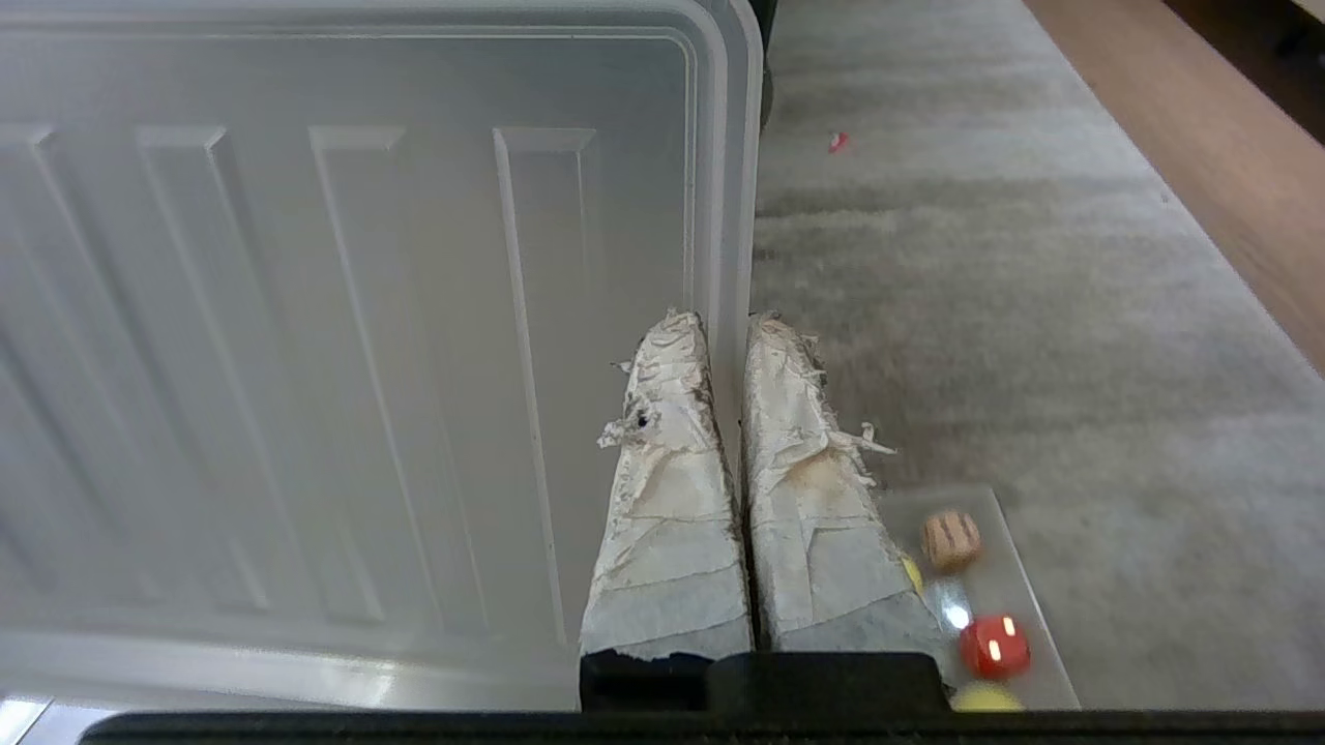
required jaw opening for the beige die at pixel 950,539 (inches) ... 2.3
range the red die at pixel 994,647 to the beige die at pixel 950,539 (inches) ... 4.3
